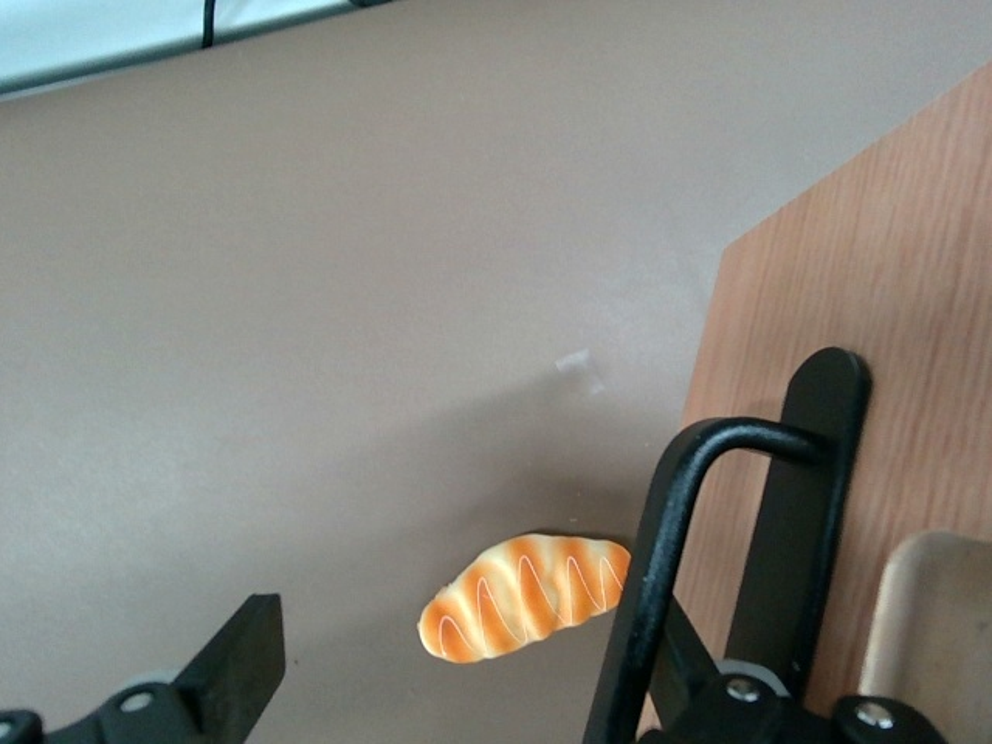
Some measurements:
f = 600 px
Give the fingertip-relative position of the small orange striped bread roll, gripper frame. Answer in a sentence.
Relative to the jaws and in their own frame, the small orange striped bread roll is 33 millimeters right, 96 millimeters down and 172 millimeters forward.

